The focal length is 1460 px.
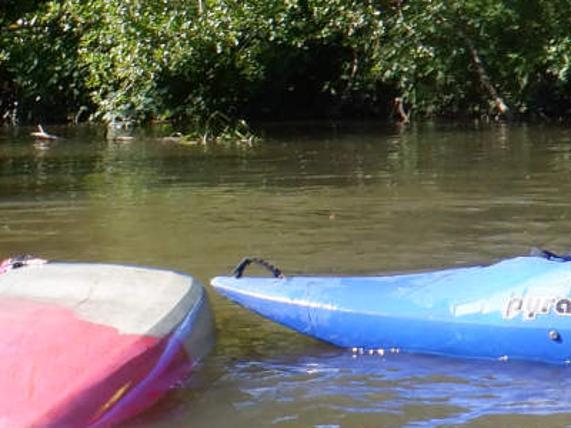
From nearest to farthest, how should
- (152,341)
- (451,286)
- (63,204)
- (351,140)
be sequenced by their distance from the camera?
(152,341) < (451,286) < (63,204) < (351,140)

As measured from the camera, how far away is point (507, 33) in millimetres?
17418

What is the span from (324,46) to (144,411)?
16.0 metres

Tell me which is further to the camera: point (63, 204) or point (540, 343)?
point (63, 204)

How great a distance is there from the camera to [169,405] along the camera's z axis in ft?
13.2

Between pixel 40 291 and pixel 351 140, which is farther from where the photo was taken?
pixel 351 140

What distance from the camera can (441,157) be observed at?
40.6ft

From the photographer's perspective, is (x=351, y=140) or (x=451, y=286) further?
(x=351, y=140)

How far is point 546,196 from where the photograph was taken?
9048 mm

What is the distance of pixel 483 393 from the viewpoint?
162 inches

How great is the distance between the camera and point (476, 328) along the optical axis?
464cm

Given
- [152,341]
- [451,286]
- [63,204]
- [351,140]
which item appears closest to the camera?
[152,341]

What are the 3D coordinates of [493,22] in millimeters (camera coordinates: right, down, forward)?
(2423, -2246, 17253)

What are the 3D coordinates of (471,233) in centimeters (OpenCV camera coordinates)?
(93, 10, 737)

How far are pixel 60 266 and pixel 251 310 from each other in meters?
0.81

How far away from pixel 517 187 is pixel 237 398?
5819 mm

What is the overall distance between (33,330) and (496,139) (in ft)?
35.9

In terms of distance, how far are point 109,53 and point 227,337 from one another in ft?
36.5

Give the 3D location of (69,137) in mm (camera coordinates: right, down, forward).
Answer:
(-2589, -913, 17383)

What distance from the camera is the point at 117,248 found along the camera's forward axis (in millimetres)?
7121

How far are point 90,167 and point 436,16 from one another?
553 cm

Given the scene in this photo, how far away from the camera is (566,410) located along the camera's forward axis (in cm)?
392

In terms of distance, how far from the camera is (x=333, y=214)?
8476 millimetres
